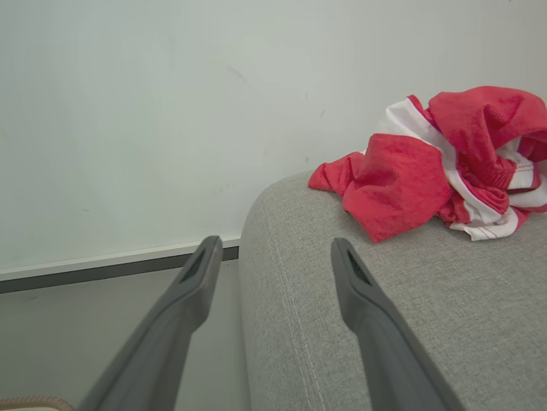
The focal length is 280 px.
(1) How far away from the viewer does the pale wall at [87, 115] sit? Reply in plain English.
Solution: 0.506 m or so.
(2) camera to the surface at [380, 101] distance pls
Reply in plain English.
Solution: 0.583 m or so.
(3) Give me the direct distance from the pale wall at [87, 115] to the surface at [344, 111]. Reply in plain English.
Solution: They're about 0.485 m apart.
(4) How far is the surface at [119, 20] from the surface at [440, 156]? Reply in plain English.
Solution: Close to 0.506 m.
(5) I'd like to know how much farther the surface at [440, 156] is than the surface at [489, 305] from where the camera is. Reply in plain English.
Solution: 0.050 m behind.
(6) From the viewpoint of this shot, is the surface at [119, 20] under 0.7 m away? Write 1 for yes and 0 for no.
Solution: 1
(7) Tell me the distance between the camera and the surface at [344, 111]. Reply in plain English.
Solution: The depth is 0.582 m.
